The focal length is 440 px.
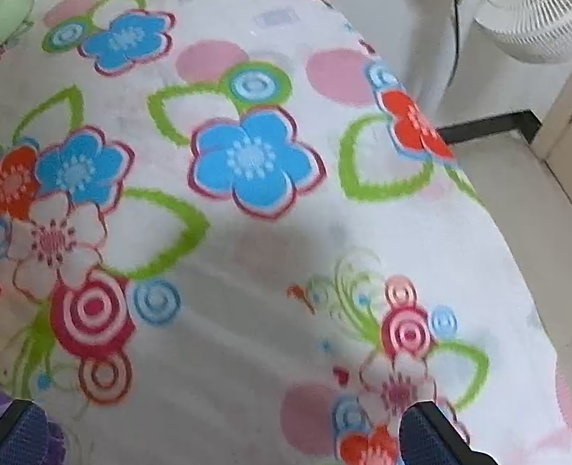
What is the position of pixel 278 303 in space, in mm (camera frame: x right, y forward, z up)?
(-4, 223, -36)

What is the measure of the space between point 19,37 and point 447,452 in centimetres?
46.3

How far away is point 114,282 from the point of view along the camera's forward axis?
0.226m

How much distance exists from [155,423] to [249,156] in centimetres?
16.3

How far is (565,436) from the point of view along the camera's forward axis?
0.624ft

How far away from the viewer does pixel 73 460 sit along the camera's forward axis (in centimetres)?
18.0

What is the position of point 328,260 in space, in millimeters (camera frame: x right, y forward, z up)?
(23, 235, -15)

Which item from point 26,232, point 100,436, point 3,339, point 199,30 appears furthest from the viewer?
point 199,30

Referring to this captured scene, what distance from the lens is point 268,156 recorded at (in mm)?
268

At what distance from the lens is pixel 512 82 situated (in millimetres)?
1050

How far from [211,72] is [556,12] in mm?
453

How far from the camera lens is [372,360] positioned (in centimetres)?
21.0

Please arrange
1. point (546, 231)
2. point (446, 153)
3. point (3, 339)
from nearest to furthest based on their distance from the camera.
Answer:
point (3, 339) → point (446, 153) → point (546, 231)

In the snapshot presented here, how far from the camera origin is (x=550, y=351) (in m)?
0.213

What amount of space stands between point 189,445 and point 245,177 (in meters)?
0.153

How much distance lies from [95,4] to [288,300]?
1.146 ft

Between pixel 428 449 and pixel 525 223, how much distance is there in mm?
1203

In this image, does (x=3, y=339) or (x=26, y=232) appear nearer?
(x=3, y=339)

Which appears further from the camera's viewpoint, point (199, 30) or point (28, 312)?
point (199, 30)

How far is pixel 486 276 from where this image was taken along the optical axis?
234mm

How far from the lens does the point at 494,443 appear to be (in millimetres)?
190

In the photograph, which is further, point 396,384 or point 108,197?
point 108,197

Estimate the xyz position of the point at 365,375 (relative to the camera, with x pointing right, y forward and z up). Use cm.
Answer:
(4.0, 20.7, -6.9)
